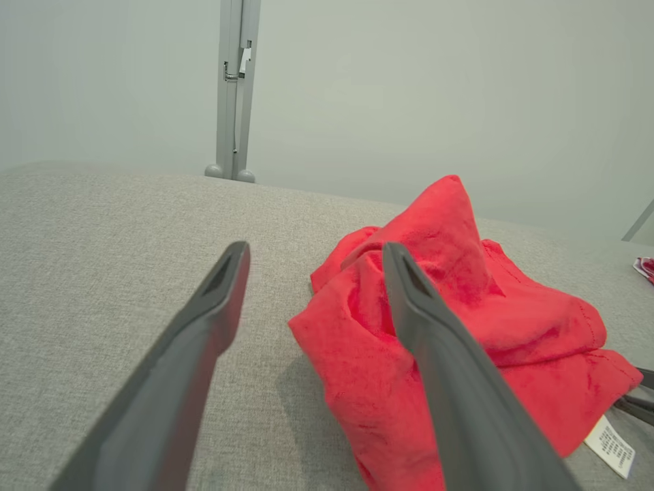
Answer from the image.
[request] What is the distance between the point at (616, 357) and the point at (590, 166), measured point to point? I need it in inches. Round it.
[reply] 25
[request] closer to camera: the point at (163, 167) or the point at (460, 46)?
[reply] point at (460, 46)
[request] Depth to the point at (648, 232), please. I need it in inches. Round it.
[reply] 33
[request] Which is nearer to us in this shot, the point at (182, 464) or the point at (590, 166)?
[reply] point at (182, 464)
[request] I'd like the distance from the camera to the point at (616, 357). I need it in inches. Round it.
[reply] 10
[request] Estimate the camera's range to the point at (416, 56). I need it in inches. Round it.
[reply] 23
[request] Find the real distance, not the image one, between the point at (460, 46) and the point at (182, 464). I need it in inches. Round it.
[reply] 28
